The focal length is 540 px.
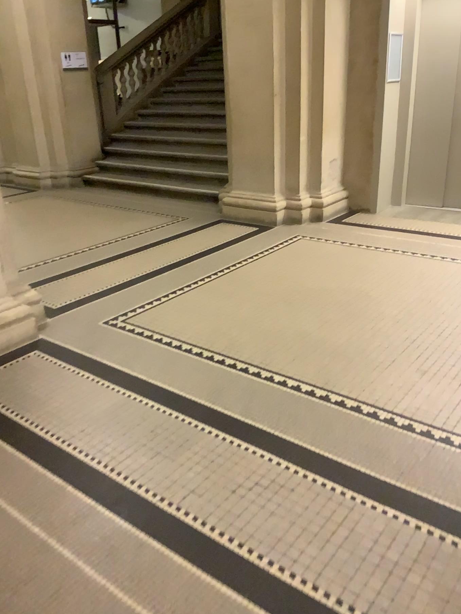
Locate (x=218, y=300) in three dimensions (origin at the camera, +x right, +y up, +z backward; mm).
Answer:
(-83, 47, -3762)

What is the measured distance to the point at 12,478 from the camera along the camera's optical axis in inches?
85.3

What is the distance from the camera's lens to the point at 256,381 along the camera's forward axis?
2.77 m

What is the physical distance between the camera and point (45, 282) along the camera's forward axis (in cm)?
425

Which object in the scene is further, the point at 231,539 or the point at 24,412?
the point at 24,412

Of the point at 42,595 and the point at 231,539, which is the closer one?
the point at 42,595

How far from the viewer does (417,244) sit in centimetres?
485

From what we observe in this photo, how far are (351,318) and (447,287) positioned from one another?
2.92ft

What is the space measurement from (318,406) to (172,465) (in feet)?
2.45

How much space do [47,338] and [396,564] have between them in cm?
239

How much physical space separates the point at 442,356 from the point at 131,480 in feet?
5.78

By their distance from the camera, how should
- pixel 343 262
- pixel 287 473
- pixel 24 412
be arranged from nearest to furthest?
pixel 287 473, pixel 24 412, pixel 343 262

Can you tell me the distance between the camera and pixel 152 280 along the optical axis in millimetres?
4219

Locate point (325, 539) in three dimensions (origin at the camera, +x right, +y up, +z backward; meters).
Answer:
(0.32, -0.77, -1.81)

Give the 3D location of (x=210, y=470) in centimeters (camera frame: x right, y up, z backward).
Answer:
(-8, -65, -216)

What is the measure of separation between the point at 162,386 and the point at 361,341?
1.18m

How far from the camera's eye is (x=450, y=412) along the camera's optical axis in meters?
2.44

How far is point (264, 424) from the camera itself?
2428 millimetres

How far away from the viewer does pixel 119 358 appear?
305 cm

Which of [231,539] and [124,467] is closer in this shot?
[231,539]

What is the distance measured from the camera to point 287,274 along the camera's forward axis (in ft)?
13.8

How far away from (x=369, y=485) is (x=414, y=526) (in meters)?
0.23

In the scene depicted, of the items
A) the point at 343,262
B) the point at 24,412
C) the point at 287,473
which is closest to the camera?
the point at 287,473
